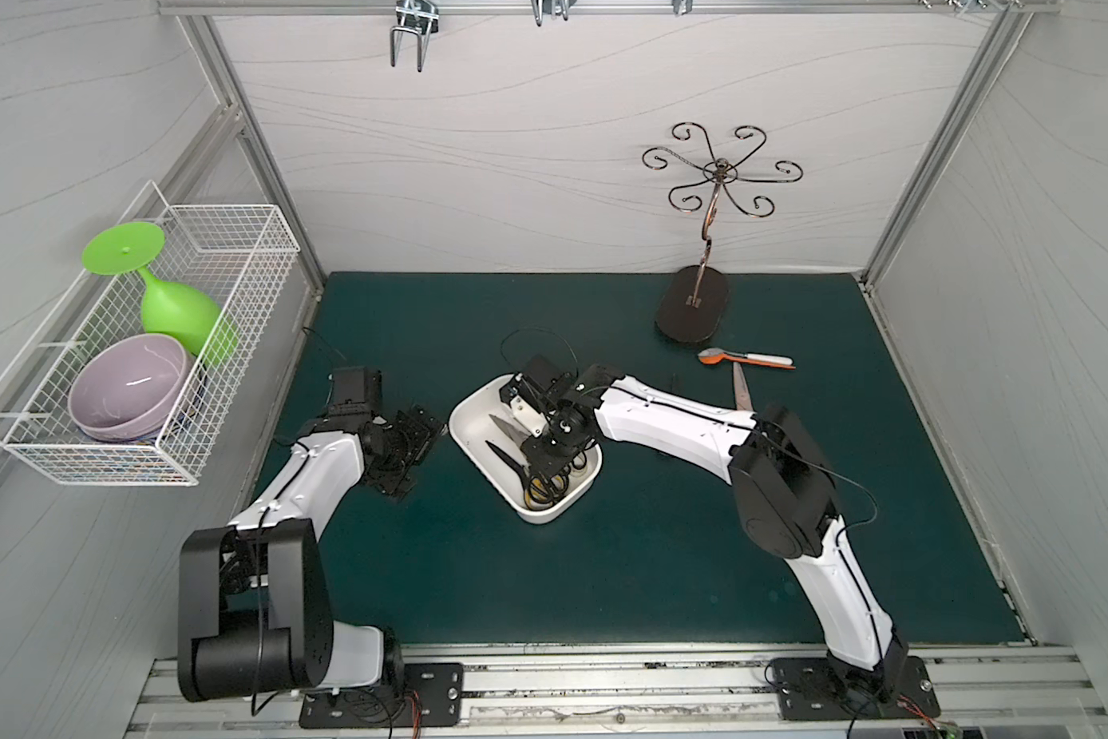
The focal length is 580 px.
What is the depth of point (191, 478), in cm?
59.4
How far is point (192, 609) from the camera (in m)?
0.432
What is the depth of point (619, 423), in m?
0.652
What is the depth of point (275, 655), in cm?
43.1
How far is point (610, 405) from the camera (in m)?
0.664
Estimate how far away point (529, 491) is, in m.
0.913
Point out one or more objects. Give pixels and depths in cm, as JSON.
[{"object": "green plastic goblet", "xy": [199, 322], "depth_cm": 64.2}, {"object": "white wire basket", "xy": [172, 326], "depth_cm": 64.7}, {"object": "brown metal hook stand", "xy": [682, 315], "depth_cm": 117.1}, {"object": "aluminium base rail", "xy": [510, 693], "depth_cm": 76.7}]
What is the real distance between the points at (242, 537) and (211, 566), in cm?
3.3
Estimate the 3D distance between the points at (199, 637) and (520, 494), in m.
0.538
